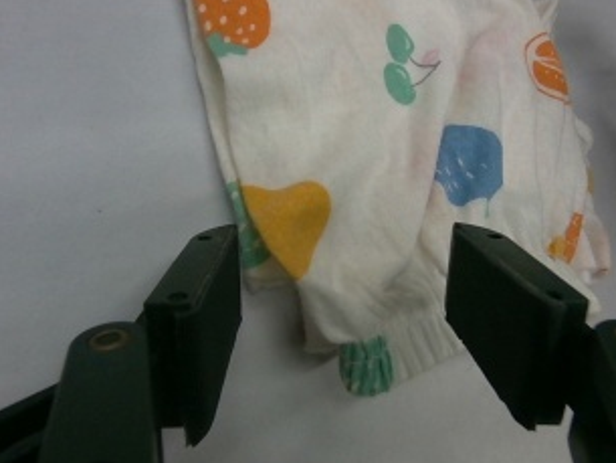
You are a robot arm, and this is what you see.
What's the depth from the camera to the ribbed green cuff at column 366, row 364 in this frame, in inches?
3.9 inches
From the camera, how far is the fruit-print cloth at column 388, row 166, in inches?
4.8 inches
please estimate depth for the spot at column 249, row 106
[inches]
4.3 inches
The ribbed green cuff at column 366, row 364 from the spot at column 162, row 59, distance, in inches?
3.5 inches
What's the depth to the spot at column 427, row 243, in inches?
4.6 inches
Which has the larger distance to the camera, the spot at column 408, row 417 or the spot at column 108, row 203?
the spot at column 408, row 417
